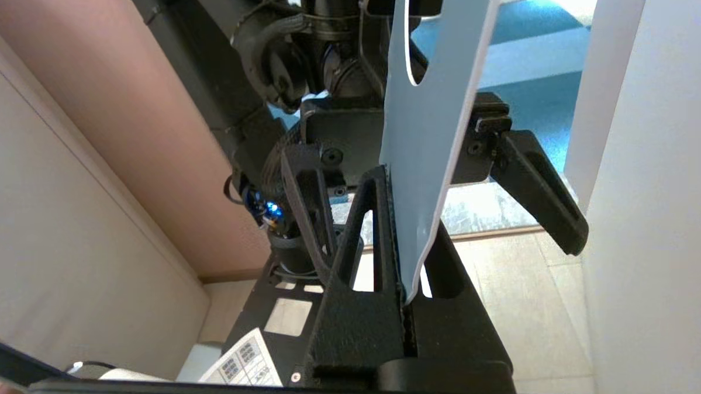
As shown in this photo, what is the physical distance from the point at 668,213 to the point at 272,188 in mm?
543

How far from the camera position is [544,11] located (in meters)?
2.231

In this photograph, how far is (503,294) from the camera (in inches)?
40.65

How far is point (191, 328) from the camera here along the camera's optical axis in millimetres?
1196

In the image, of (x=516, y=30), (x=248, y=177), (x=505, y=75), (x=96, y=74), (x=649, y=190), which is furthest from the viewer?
(x=516, y=30)

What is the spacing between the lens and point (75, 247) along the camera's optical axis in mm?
902

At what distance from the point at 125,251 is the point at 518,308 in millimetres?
1072

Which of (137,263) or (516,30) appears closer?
(137,263)

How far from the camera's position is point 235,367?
11.13 inches

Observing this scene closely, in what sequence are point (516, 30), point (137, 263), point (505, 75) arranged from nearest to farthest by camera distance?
point (137, 263)
point (505, 75)
point (516, 30)

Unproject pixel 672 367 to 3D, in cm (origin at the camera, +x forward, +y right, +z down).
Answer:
(48.0, 41.9, 22.2)

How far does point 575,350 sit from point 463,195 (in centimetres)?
59.5

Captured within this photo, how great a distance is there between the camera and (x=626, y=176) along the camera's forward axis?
701 millimetres

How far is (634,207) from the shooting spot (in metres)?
0.648

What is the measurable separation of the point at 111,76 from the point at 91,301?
0.543 metres

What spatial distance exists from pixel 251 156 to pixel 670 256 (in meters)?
0.569

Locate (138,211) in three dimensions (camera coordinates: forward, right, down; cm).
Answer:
(107.4, -60.4, 4.1)

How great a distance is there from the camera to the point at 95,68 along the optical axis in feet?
2.761

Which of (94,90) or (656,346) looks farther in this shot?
(94,90)

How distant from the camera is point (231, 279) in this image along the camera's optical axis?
4.261 feet

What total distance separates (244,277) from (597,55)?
1.210 metres

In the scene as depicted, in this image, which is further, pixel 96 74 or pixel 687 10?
pixel 96 74

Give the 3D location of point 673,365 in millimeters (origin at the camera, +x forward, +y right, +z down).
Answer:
(480, 420, 219)
